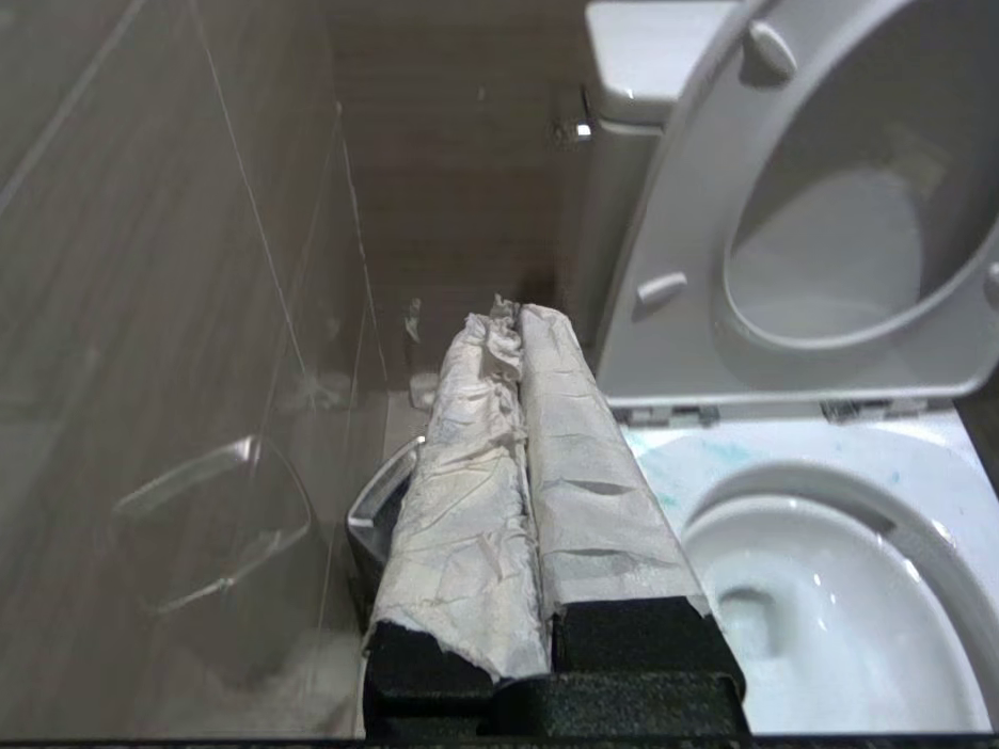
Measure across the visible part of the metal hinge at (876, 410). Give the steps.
Actual size: about 10.9 cm
Edges: (822, 412), (925, 409)
Size in pixels = sqrt((925 - 822)^2 + (412 - 409)^2) = 103 px
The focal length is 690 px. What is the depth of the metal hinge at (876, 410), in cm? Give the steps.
Depth = focal length * actual size / size in pixels = 690 * 10.9 / 103 = 73.0 cm
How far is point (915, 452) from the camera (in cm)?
71.3
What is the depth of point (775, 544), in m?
0.786
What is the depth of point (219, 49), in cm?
45.8
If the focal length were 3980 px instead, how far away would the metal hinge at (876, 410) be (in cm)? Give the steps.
Depth = focal length * actual size / size in pixels = 3980 * 10.9 / 103 = 421.2 cm
